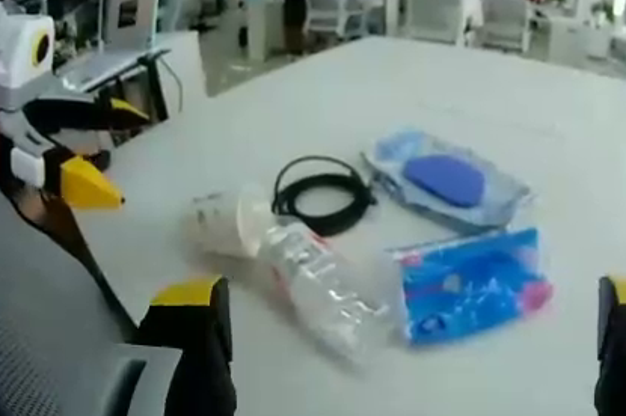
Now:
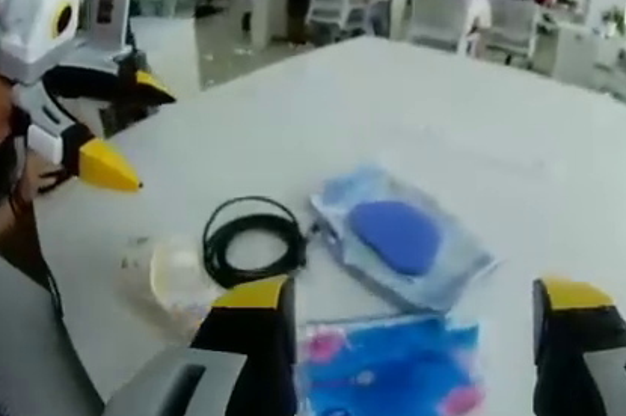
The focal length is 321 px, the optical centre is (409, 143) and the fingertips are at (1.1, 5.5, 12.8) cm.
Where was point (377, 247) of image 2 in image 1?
[433, 189]
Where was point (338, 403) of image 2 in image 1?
[430, 311]
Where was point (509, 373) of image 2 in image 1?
[568, 277]
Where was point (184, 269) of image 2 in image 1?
[267, 215]
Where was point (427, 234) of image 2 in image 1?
[473, 176]
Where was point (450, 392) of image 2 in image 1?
[524, 290]
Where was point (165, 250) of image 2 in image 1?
[248, 199]
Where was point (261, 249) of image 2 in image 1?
[328, 200]
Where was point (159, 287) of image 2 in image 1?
[245, 230]
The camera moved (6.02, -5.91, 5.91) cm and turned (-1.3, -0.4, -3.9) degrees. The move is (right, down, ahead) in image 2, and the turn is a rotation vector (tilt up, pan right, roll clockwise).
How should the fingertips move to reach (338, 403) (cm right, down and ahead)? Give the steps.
Match in image 1: (430, 311)
Lens distortion: too large to triangulate
Estimated depth ≈ 16.8 cm
Right of the camera ≈ -5.0 cm
Down from the camera ≈ 18.6 cm
From the fingertips = (right, down, depth) - fingertips = (-5.0, 18.6, 16.8) - (1.1, 5.5, 12.8) = (-6.1, 13.1, 4.0) cm
Between the fingers? no
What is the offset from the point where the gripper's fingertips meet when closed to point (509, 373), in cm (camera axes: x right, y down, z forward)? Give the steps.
Match in image 1: (568, 277)
Lens distortion: too large to triangulate
Estimated depth ≈ 20.7 cm
Right of the camera ≈ 8.3 cm
Down from the camera ≈ 19.2 cm
From the fingertips = (right, down, depth) - fingertips = (8.3, 19.2, 20.7) - (1.1, 5.5, 12.8) = (7.2, 13.7, 7.9) cm
Between the fingers? no
